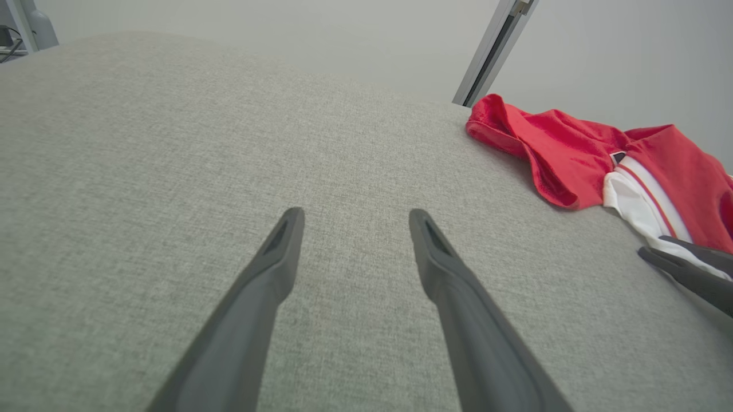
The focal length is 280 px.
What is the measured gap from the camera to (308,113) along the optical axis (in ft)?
0.82

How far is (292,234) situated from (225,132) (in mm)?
148

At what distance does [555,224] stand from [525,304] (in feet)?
0.29

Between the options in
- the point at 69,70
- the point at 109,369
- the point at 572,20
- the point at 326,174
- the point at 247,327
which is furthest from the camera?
the point at 572,20

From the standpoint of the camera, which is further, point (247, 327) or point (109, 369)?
point (109, 369)

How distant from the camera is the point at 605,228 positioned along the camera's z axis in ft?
0.73

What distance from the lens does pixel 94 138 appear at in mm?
170

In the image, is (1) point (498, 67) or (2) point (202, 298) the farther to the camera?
(1) point (498, 67)

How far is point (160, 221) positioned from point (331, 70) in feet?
1.92

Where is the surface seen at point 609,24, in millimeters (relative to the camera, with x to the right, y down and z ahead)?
(498, -353, 549)

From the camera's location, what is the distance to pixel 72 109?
188 millimetres

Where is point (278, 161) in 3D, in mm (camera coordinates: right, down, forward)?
(-60, -24, 190)

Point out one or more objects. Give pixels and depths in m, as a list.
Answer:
- garment [567, 154]: 0.266 m

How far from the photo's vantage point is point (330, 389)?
108 millimetres

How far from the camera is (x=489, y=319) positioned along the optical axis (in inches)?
2.46

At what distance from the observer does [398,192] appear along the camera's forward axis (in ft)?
0.64

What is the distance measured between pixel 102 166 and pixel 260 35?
22.03 inches

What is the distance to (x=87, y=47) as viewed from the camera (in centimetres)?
27.1
